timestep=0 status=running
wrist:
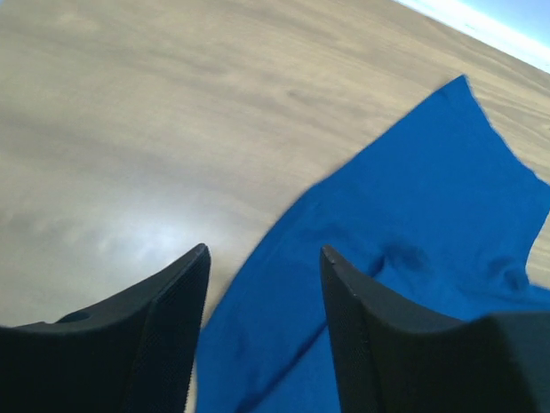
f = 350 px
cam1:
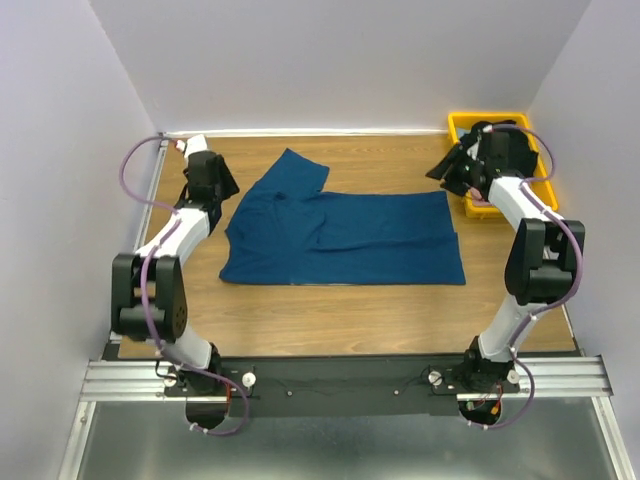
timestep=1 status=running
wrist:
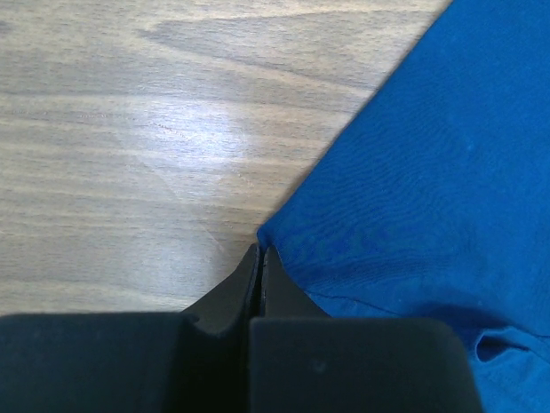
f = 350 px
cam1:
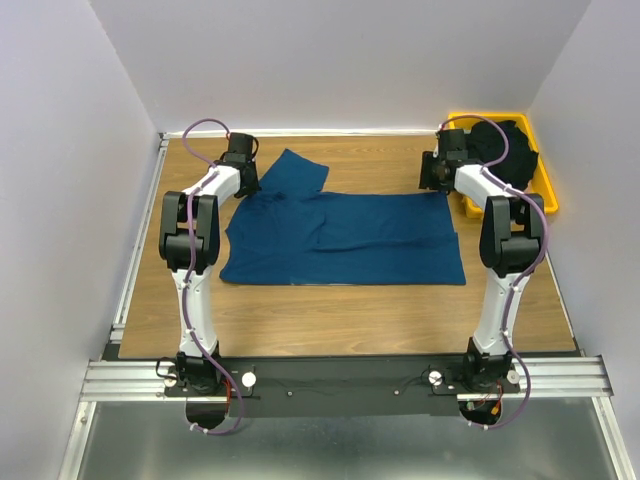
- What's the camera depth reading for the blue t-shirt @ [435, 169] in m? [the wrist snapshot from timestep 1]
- Seen from the camera, the blue t-shirt @ [435, 169] lies at a depth of 0.143 metres.
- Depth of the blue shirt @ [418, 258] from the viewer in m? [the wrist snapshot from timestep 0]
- The blue shirt @ [418, 258] sits 0.301 metres from the camera.
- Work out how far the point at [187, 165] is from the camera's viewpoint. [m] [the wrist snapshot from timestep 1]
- The range from the camera to the point at [187, 165] is 0.144 metres.
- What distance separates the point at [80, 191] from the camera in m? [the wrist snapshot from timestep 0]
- Relative to the camera, the point at [80, 191] sits at a depth of 0.258 metres.
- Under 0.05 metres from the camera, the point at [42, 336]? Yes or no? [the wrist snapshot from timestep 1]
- Yes
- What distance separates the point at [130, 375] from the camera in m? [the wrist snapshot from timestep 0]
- The point at [130, 375] has a depth from the camera of 0.072 metres.
